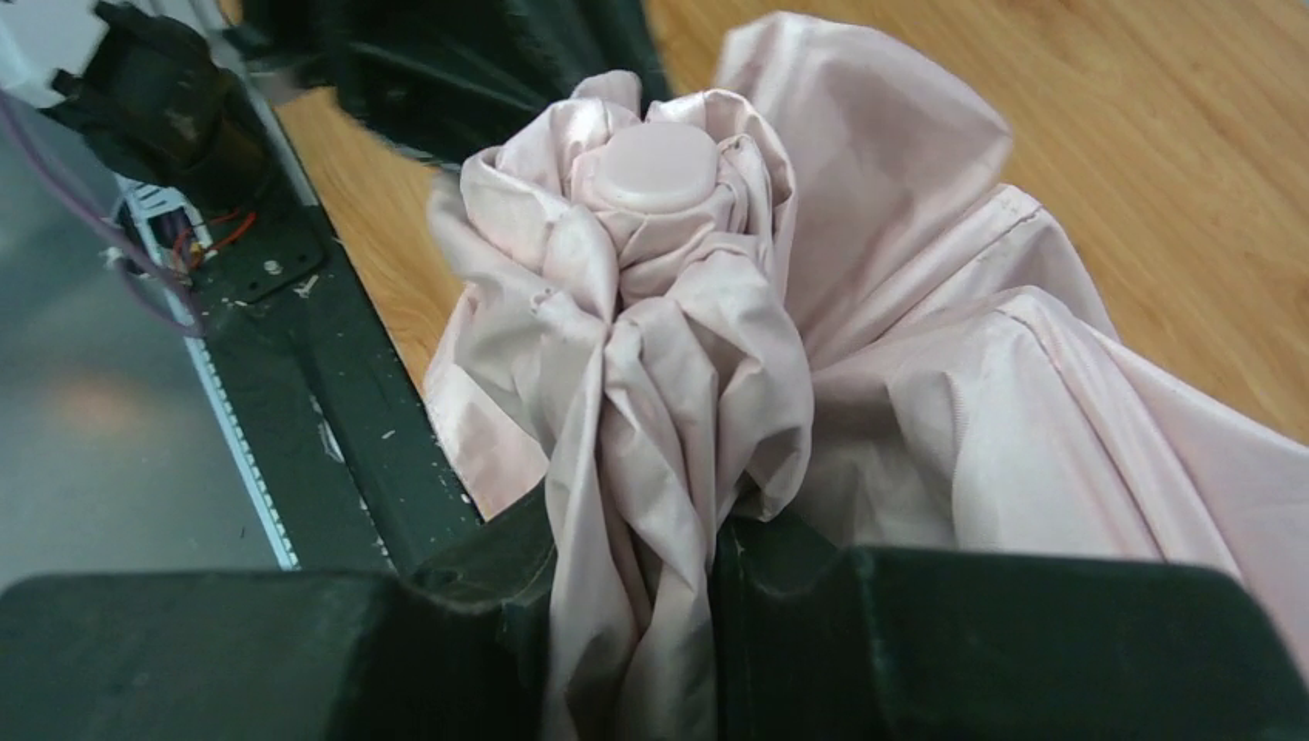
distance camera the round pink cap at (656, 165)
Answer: The round pink cap at (656, 165) sits 9 centimeters from the camera.
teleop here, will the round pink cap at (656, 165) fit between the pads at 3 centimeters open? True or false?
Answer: True.
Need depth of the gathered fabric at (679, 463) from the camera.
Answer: The gathered fabric at (679, 463) appears at a camera distance of 8 centimeters.
